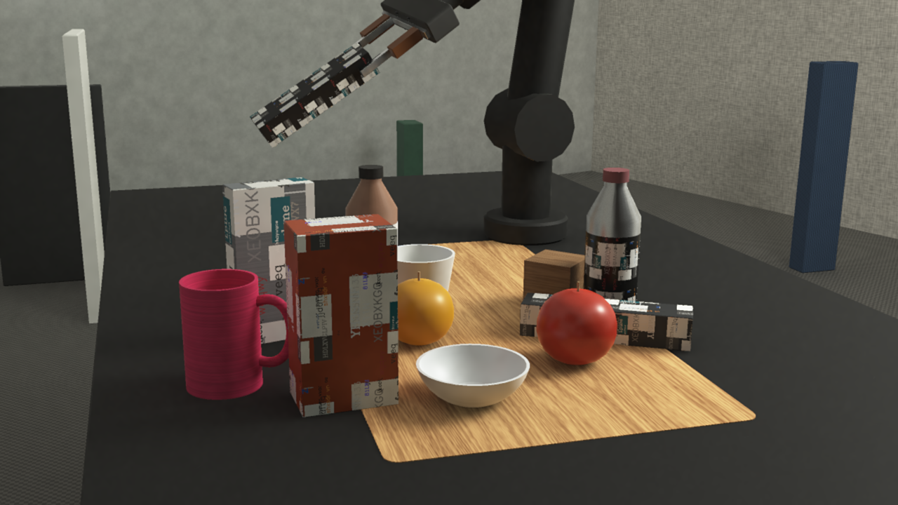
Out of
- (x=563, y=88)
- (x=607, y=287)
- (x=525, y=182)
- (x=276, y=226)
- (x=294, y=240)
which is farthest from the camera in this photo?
(x=563, y=88)

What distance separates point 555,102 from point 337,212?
0.468m

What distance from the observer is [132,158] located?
438.7 centimetres

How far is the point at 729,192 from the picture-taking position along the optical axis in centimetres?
507.7

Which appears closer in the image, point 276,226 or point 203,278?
point 203,278

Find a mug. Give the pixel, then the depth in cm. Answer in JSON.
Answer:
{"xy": [225, 333], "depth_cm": 90.7}

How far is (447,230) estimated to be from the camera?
159.3 cm

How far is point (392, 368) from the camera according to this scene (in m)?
0.900

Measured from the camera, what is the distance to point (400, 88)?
5081mm

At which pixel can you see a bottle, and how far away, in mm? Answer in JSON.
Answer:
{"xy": [612, 240], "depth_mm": 1103}

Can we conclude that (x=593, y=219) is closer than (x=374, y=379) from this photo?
No

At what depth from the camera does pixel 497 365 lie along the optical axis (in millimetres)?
959

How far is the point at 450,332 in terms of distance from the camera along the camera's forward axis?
1107 mm

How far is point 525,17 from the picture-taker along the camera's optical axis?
1.456 meters

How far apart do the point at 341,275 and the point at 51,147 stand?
294.5 cm

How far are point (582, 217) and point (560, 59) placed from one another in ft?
1.089

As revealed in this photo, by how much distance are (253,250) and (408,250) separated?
22.2 cm

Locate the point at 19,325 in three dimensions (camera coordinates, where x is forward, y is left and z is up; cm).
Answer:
(312.1, 138.4, -23.4)

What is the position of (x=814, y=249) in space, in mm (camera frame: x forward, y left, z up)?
(3756, -1421, 12)
